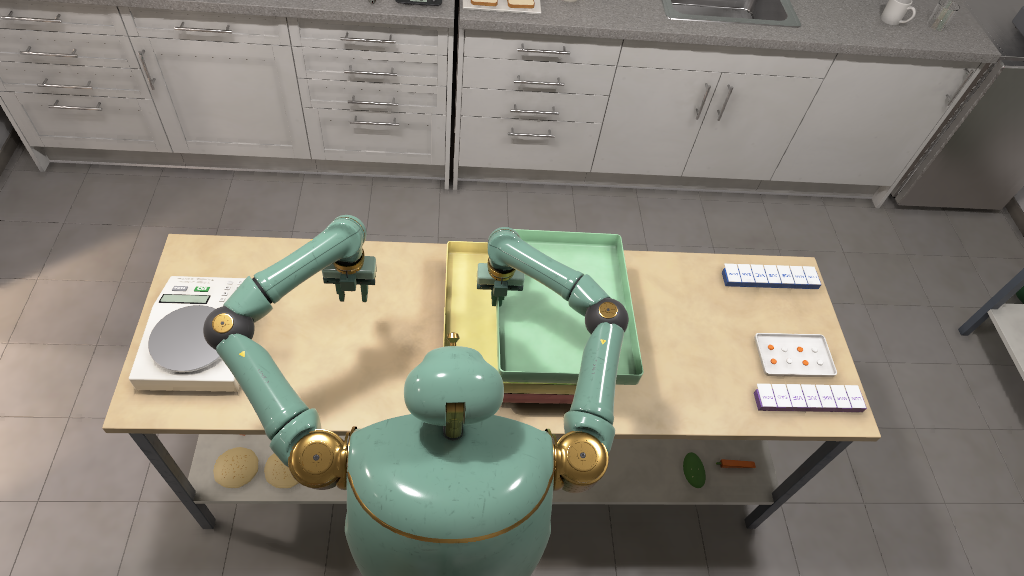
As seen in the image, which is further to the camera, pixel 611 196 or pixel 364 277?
pixel 611 196

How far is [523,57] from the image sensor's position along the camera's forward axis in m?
2.736

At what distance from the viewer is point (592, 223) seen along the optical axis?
3.254m

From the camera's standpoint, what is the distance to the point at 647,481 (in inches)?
88.95

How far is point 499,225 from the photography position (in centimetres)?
319.3

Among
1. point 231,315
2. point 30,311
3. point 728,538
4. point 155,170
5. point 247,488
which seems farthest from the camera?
point 155,170

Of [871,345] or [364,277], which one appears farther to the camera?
[871,345]

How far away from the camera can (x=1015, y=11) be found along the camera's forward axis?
3082 millimetres

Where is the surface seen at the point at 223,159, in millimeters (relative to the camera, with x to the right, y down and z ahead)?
(-1301, -579, 3191)

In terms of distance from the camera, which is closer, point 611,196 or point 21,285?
point 21,285

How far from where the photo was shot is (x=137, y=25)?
8.479 feet

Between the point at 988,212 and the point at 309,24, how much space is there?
333.2 centimetres

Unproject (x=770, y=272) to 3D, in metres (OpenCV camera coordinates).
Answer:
(0.757, -0.045, 2.073)

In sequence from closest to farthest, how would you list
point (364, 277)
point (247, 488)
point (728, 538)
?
point (364, 277)
point (247, 488)
point (728, 538)

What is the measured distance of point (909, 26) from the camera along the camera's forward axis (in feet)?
9.219

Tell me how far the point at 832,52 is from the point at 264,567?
273.2cm

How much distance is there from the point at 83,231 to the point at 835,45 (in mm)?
3108

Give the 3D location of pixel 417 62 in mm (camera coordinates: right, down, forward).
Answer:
(-367, -876, 2748)

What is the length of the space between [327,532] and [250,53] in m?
1.772

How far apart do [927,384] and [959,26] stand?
4.758 ft

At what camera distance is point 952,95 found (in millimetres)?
2949

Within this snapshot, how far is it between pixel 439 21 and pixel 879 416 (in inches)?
88.97

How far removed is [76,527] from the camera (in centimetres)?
225.2
